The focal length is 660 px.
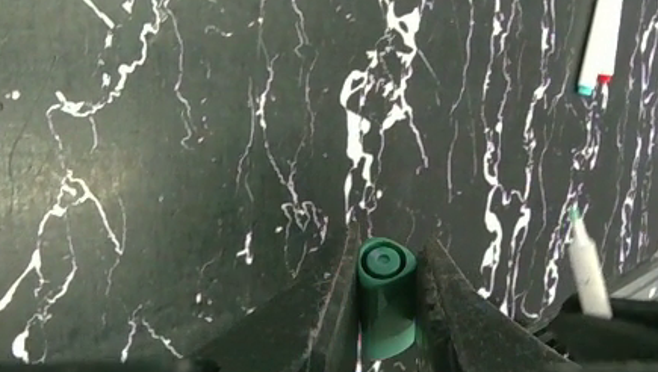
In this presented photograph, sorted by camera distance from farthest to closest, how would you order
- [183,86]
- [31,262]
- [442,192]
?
[442,192] > [183,86] > [31,262]

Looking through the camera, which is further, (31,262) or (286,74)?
(286,74)

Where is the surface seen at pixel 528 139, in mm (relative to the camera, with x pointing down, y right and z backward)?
(-35, 150, -477)

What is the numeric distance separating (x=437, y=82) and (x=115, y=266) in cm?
21.2

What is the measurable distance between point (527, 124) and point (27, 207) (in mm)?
343

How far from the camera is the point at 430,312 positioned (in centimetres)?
9.7

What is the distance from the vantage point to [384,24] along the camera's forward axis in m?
0.345

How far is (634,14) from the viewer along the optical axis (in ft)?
1.837

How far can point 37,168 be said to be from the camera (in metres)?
0.242

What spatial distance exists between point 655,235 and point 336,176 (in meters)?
0.537

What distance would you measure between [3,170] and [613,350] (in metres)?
0.274

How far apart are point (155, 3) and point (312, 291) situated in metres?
0.185

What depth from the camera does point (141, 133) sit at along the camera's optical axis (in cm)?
26.6

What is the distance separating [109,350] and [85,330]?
0.054 feet

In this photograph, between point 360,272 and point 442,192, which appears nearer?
point 360,272

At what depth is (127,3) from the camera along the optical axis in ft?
0.820

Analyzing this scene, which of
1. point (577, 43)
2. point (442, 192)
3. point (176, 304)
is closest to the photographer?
point (176, 304)

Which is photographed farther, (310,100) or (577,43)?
(577,43)

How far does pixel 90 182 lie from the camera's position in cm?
25.7

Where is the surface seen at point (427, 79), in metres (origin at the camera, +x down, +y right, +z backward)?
(-0.063, 0.059, -0.380)

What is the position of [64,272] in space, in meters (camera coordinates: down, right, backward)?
(0.032, -0.098, -0.258)

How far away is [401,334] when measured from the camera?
0.138 m

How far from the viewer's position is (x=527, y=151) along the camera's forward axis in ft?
1.568
